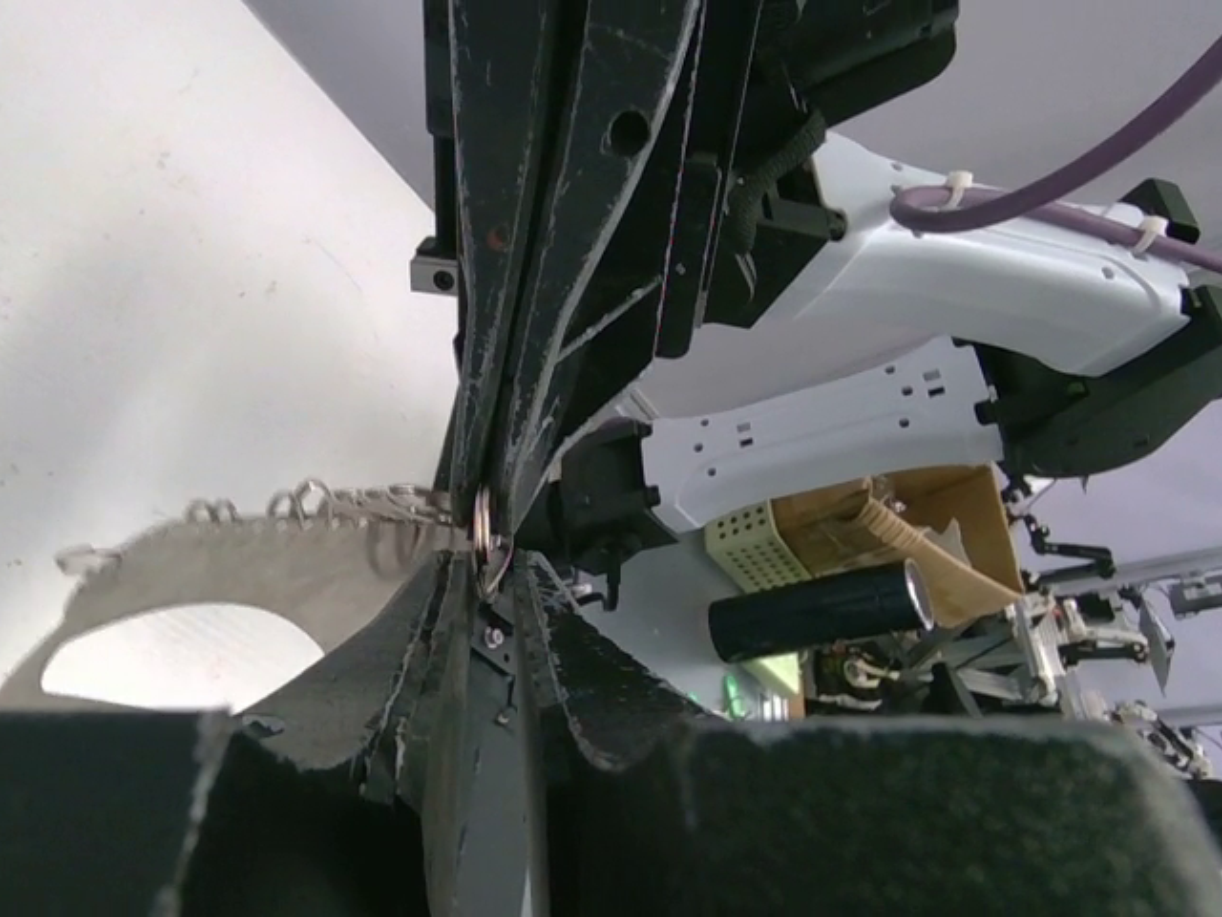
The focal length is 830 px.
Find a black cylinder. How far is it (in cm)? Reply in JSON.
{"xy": [865, 602], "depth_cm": 81.6}
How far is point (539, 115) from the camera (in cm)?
17.1
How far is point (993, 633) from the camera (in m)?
3.753
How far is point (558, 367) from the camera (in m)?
0.184
